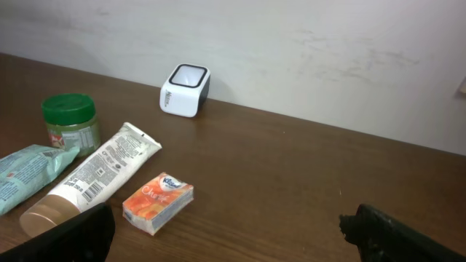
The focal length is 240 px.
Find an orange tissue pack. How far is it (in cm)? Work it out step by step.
Position in the image: (159, 199)
Opposite edges: (132, 224), (180, 181)
Size in the image = sqrt((180 - 132)^2 + (224 - 181)^2) = 64 px
Actual size ≈ 7.5 cm
Distance from the camera = focal length * actual size / size in the image = 240 * 7.5 / 64 = 28.1 cm
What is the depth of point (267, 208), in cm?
33.1
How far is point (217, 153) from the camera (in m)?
0.43
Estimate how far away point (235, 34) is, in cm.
56.0
